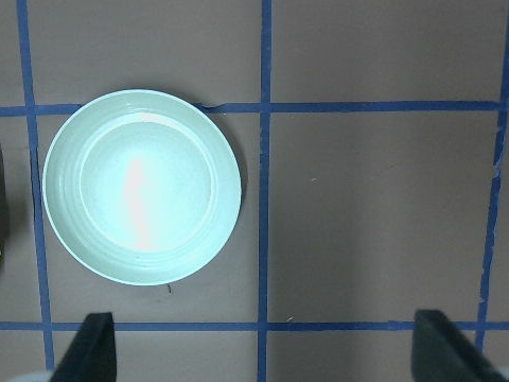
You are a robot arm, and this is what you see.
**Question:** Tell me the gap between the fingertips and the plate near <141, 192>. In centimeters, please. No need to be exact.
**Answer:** 37

